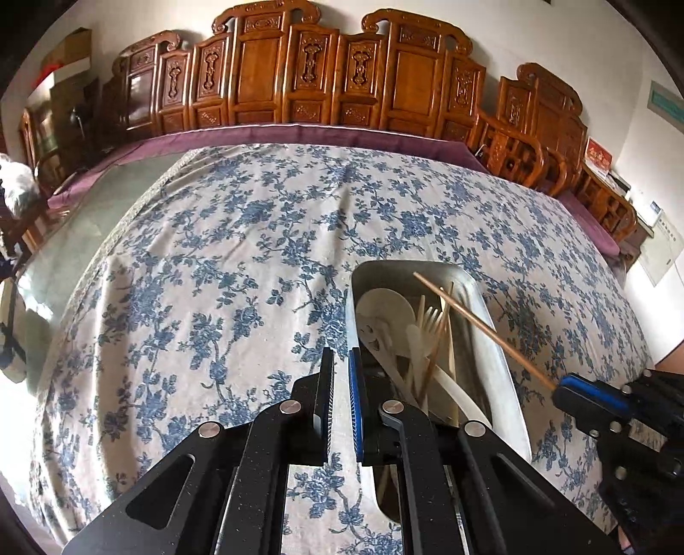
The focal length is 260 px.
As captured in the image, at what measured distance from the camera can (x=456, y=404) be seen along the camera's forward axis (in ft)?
0.614

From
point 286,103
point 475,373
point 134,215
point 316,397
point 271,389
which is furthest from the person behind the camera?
point 286,103

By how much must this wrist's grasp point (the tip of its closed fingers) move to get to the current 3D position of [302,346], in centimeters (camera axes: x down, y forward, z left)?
(1.5, 9.8, 3.4)

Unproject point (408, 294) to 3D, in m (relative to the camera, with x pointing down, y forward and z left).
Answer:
(0.004, 0.246, -0.063)

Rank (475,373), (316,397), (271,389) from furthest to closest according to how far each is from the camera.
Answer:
(475,373)
(271,389)
(316,397)

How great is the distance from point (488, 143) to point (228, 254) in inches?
44.73

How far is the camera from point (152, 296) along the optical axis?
0.244m

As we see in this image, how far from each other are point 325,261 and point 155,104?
56.66 inches

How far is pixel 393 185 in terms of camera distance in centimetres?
43.6

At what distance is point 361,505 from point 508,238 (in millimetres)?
437

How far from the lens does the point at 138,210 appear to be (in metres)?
0.342

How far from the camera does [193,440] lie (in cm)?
6.0

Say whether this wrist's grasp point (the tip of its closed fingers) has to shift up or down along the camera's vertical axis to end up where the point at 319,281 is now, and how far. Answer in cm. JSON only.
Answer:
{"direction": "up", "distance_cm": 4.4}

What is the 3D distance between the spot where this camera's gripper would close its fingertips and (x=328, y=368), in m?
0.026

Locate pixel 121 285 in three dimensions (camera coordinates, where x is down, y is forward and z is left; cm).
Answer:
(-0.6, 24.1, 27.2)

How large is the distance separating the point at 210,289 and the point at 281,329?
0.095 m

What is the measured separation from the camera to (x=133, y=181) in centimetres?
41.4

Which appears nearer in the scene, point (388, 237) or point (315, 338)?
point (315, 338)

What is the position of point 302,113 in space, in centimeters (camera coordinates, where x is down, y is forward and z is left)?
(-79.8, 97.9, 17.6)

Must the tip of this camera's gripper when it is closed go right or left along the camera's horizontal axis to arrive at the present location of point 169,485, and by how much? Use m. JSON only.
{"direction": "left", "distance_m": 0.045}

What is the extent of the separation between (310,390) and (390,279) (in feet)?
0.543

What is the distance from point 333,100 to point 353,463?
1229 mm

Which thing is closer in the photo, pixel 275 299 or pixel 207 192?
pixel 275 299

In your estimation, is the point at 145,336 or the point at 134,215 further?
the point at 134,215

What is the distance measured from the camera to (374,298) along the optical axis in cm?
23.3

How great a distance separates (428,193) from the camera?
431mm

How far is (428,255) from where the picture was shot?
32.4 centimetres
